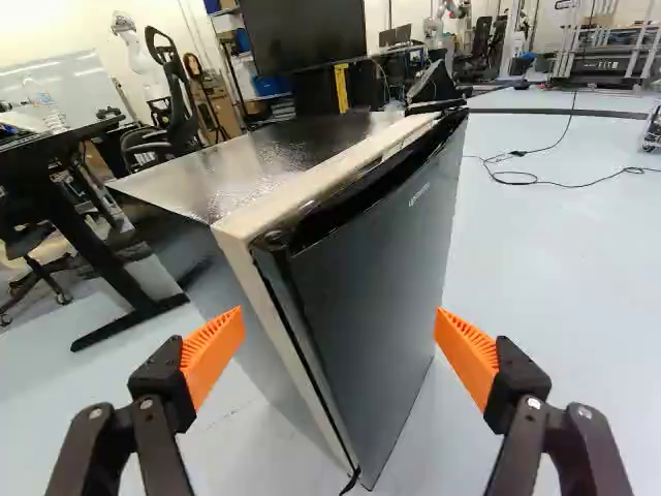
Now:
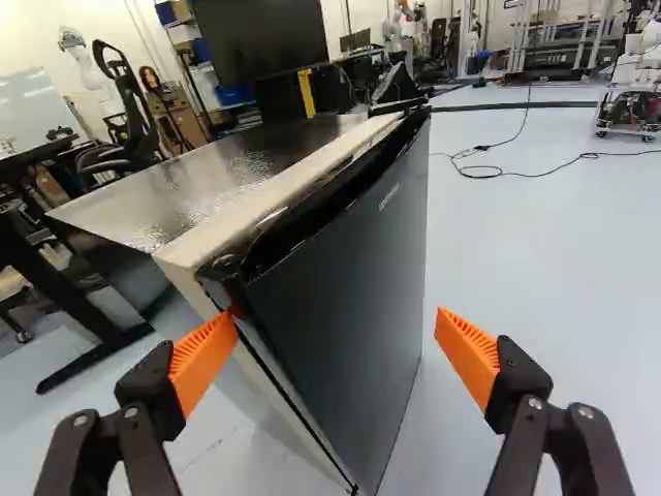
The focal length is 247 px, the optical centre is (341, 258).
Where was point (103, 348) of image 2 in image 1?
[135, 316]
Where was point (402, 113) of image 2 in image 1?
[439, 113]
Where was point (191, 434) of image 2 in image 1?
[208, 403]
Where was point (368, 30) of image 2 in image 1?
[408, 26]
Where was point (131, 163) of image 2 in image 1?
[172, 146]
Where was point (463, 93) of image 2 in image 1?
[503, 95]
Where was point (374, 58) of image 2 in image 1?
[413, 54]
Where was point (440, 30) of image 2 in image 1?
[484, 28]
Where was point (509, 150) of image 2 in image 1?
[548, 157]
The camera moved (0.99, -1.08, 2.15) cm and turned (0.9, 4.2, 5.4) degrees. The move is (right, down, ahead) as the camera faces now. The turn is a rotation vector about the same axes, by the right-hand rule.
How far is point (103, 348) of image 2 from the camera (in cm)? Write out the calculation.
Match in image 1: (135, 316)
Lens distortion: small
Without the rotation = (135, 316) rotated by (-0.9, -4.2, -5.4) degrees = (108, 346)
Shift in x = 108 - 103 = 5 px, too small to triangulate
Depth ~ 112.0 cm
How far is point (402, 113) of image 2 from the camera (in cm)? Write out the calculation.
Match in image 1: (439, 113)
Lens distortion: small
Without the rotation = (439, 113) rotated by (-0.9, -4.2, -5.4) degrees = (405, 114)
Shift in x = 405 - 402 = 3 px, too small to triangulate
Depth ~ 41.6 cm
